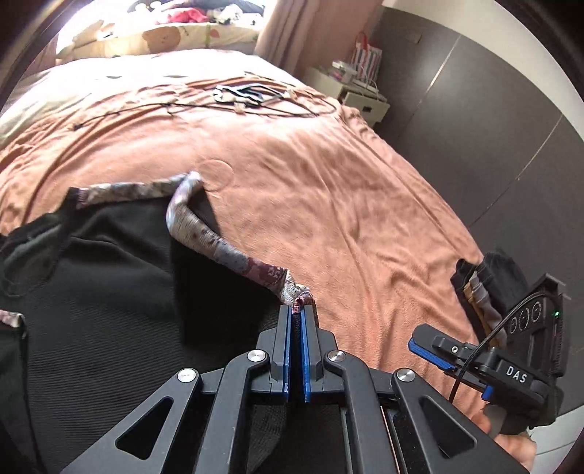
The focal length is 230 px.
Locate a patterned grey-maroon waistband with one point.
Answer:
(204, 237)

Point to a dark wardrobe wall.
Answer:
[475,109]

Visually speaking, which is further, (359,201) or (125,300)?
(359,201)

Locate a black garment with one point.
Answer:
[102,299]

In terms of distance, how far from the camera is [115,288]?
159 mm

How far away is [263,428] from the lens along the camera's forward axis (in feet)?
0.44

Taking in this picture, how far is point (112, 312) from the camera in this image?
14.9 centimetres

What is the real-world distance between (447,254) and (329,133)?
0.30 m

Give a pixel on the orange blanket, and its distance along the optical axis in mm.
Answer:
(329,190), 300 mm

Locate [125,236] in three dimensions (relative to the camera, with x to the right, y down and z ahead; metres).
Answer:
(-0.173, -0.016, 0.184)

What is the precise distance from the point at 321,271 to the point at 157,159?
25.8 centimetres

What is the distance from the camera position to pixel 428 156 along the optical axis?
1.07 m

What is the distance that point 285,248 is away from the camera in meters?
0.24

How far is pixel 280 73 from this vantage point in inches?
26.02

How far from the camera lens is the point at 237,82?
425 millimetres

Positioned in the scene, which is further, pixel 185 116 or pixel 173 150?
pixel 185 116

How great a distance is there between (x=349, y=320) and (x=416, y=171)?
0.46 meters

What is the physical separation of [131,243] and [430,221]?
0.46m

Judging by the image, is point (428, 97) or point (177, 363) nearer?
point (177, 363)

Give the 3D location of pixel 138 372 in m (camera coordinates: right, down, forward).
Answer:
(-0.127, 0.098, 0.131)

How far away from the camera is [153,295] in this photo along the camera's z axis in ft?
0.55
